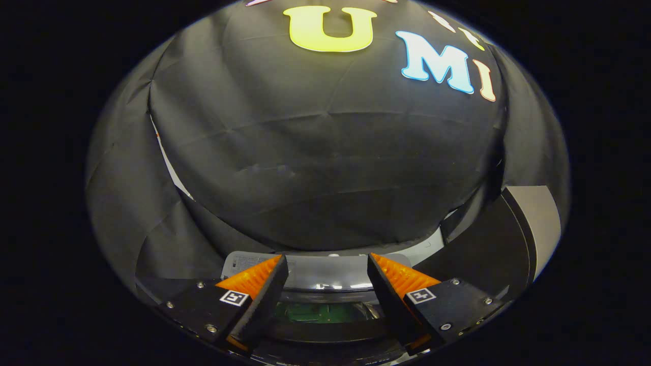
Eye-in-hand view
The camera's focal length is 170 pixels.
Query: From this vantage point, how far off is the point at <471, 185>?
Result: Looking through the camera, the point at <471, 185> is about 30.0 in away.
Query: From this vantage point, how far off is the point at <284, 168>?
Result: Looking through the camera, the point at <284, 168> is about 22.2 in away.
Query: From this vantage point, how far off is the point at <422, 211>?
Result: Looking through the camera, the point at <422, 211> is about 33.4 in away.
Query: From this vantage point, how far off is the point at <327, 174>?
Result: Looking through the camera, the point at <327, 174> is about 24.4 in away.
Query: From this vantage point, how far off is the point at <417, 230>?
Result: Looking through the camera, the point at <417, 230> is about 38.6 in away.
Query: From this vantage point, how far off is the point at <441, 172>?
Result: Looking through the camera, the point at <441, 172> is about 26.4 in away.
